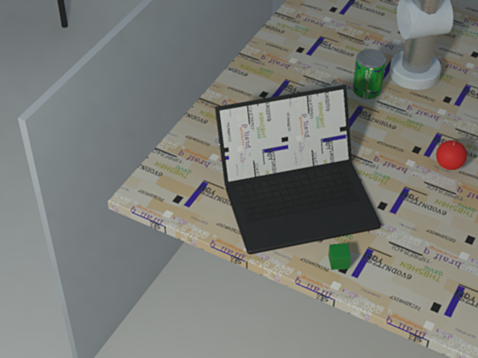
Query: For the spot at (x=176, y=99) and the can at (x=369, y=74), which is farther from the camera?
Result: The spot at (x=176, y=99).
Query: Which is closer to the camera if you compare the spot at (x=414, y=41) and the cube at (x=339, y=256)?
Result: The cube at (x=339, y=256).
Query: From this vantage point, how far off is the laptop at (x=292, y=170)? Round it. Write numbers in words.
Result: Two hundred twenty-one centimetres.
